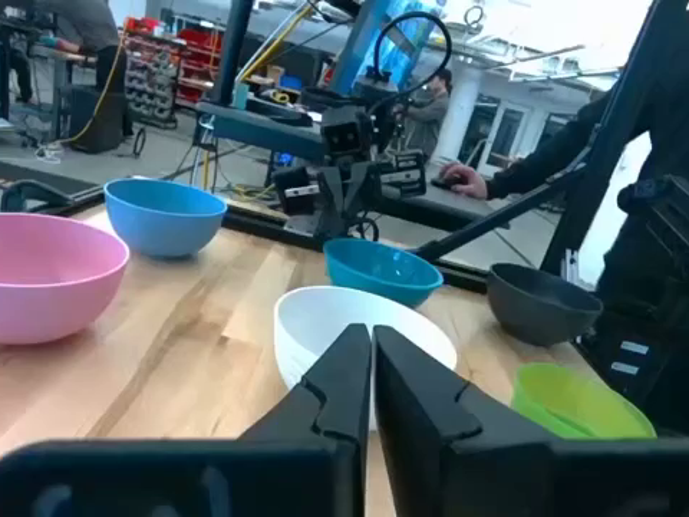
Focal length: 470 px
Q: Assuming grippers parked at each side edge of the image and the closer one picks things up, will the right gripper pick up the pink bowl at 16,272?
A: no
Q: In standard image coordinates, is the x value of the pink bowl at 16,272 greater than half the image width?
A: no
